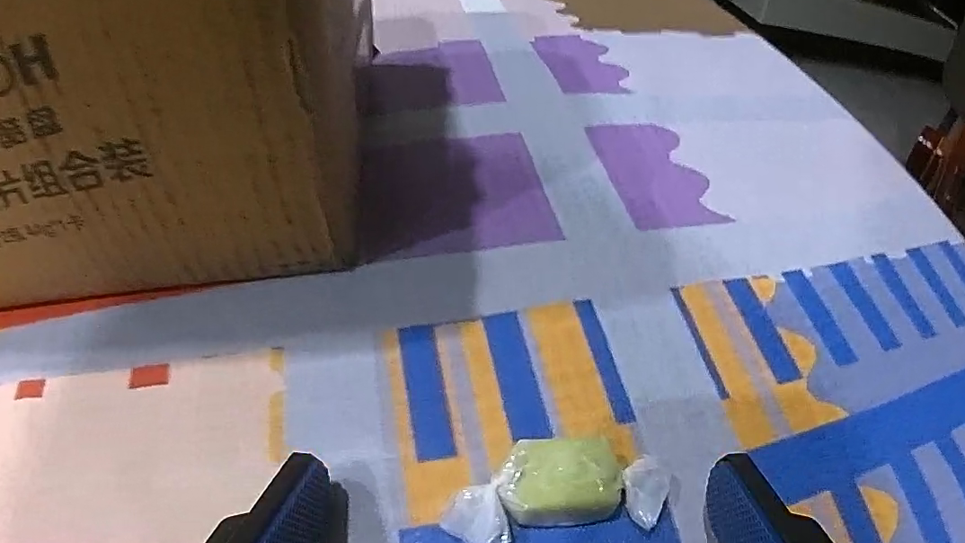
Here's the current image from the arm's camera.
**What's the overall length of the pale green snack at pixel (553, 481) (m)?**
roughly 0.028 meters

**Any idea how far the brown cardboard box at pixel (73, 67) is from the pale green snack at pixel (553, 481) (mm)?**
roughly 144 millimeters

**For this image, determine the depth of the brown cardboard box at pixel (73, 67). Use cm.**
roughly 8.6 centimeters

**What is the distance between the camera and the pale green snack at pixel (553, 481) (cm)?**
roughly 11.5 centimeters

